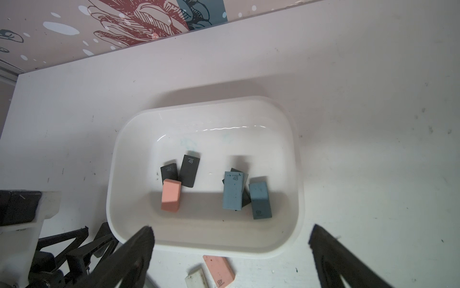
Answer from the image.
Going by the hand-eye camera, the hand must shift toward the pink eraser at (222, 274) down.
In this image, the depth of the blue eraser at (257, 188) is roughly 0.224 m.
The forward offset of the white storage box at (240, 133) from the gripper's fingertips along the approach axis is 0.171 m.
The camera is separated from the pink eraser at (222, 274) by 0.215 m.
The lateral shift required before the jaws line up with the pink eraser at (222, 274) is 0.012 m to the left.
